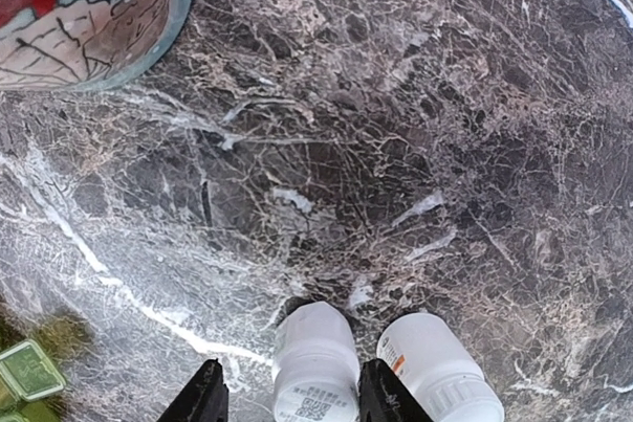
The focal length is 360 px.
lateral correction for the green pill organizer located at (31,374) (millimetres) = 122 to the left
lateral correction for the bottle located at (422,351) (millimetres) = 45 to the right
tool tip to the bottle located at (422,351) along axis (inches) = 0.6
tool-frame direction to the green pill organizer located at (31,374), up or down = down
